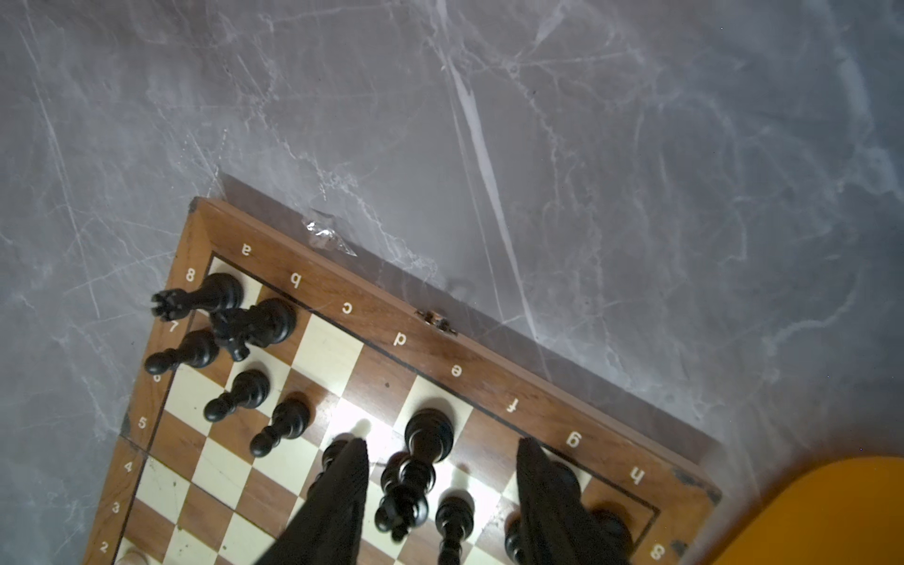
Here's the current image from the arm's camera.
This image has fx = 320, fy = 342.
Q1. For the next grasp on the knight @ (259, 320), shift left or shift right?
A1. left

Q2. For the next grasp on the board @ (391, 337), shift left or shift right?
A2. left

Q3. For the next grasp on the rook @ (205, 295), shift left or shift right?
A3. left

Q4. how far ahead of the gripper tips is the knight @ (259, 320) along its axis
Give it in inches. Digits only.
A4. 1.6

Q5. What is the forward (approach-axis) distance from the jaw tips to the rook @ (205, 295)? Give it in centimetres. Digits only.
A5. 4.8

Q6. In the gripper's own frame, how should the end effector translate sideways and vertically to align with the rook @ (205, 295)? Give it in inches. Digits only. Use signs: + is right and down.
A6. -3.6, -0.9

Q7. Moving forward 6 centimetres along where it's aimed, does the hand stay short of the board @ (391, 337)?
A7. No.

